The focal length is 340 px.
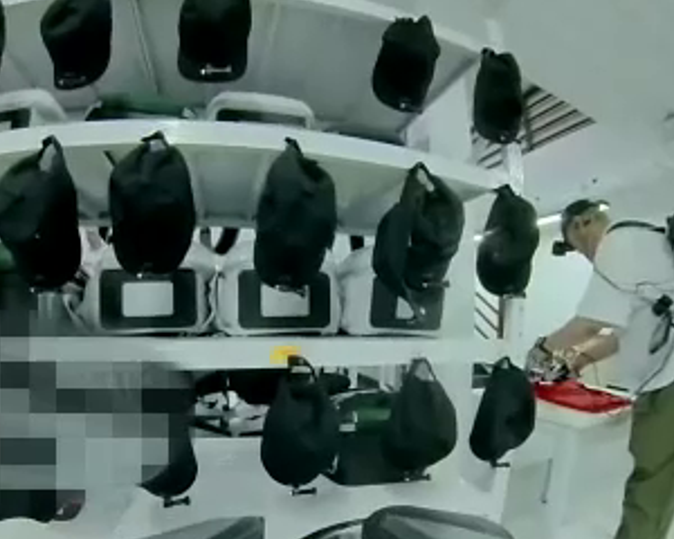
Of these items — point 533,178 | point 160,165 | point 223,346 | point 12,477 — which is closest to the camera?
point 12,477

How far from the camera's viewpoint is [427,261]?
2.232 ft

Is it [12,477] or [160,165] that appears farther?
[160,165]

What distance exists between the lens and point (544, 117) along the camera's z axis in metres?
3.714

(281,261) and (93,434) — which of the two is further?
(281,261)

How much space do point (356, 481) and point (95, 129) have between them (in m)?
1.013

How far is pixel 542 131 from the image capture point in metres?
3.754

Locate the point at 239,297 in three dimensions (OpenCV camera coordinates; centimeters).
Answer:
(-23.1, 6.2, 78.3)

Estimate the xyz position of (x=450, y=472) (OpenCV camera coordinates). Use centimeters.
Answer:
(35.6, 59.8, 87.7)

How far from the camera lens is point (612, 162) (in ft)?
10.868

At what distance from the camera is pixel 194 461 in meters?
0.528

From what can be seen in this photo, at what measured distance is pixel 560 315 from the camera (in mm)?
3924

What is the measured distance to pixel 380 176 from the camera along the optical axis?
31.73 inches

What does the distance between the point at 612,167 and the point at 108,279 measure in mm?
4686

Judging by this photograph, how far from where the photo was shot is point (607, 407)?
1.084m

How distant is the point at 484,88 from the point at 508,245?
1.375ft

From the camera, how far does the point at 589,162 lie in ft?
11.512

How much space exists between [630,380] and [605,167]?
3.628 m

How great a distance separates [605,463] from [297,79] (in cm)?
188.3

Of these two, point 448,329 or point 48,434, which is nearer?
point 48,434

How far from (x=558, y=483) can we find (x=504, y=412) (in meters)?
0.793

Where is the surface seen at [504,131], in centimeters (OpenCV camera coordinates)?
(42.7, -36.9, 84.1)

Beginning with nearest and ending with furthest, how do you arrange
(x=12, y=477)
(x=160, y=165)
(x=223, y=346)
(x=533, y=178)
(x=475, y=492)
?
(x=12, y=477) < (x=160, y=165) < (x=223, y=346) < (x=475, y=492) < (x=533, y=178)
